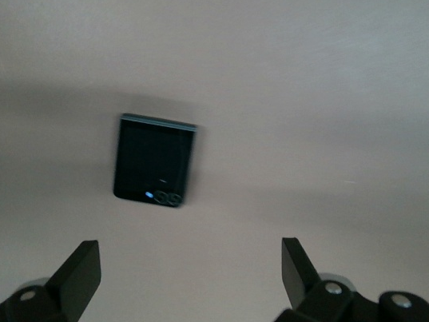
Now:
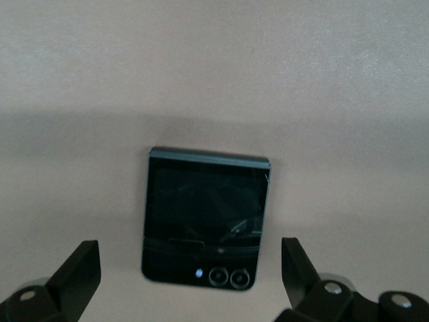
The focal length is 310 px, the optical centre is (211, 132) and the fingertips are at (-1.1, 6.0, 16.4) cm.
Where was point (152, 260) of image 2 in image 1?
[121, 186]
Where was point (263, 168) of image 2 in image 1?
[191, 130]
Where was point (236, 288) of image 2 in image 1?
[172, 205]
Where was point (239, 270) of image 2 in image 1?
[173, 193]
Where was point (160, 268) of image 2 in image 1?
[125, 190]
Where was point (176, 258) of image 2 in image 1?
[135, 184]
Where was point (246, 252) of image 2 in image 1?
[177, 182]
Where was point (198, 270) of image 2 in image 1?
[148, 192]
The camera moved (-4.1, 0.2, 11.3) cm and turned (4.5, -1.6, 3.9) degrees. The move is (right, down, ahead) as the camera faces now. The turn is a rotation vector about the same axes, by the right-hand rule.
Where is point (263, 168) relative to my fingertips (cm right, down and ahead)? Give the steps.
Match in image 1: (191, 130)
Lens distortion: small
With the camera's turn undone = (191, 130) rotated by (-4.5, 1.6, -3.9) degrees = (200, 155)
Disparity in x = 200 − 263 = -63 px
Pixels from centre = 200 − 211 = -11 px
Depth = (focal length × move right − pixels from centre × move ahead) ÷ disparity = (310 × (-4.1) − (-11) × 11.3) ÷ (-63) = (-1271 − (-124.3)) ÷ (-63) = -1146.7 ÷ (-63) = 18.2 cm
Right of the camera = (x − centre x) × depth ÷ focal length = (263 − 211) × 18.2 ÷ 310 = 3.1 cm
Down from the camera = (y − centre y) × depth ÷ focal length = (168 − 132) × 18.2 ÷ 310 = 2.1 cm
Offset = (right, down, depth) − fingertips = (3.1, 2.1, 18.2) − (-1.1, 6.0, 16.4) = (4.2, -3.9, 1.8) cm
Between the fingers? no
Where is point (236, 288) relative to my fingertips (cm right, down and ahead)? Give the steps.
Match in image 1: (172, 205)
Lens distortion: small
With the camera's turn undone = (172, 205) rotated by (-4.5, 1.6, -3.9) degrees = (186, 233)
Disparity in y = 233 − 288 = -55 px
Pixels from centre = 233 − 132 = 101 px
Depth = (focal length × move down − pixels from centre × move ahead) ÷ disparity = (310 × 0.2 − 101 × 11.3) ÷ (-55) = (62 − 1141.3) ÷ (-55) = -1079.3 ÷ (-55) = 19.6 cm
Right of the camera = (x − centre x) × depth ÷ focal length = (236 − 211) × 19.6 ÷ 310 = 1.6 cm
Down from the camera = (y − centre y) × depth ÷ focal length = (288 − 132) × 19.6 ÷ 310 = 9.9 cm
Offset = (right, down, depth) − fingertips = (1.6, 9.9, 19.6) − (-1.1, 6.0, 16.4) = (2.7, 3.9, 3.2) cm
Between the fingers? no
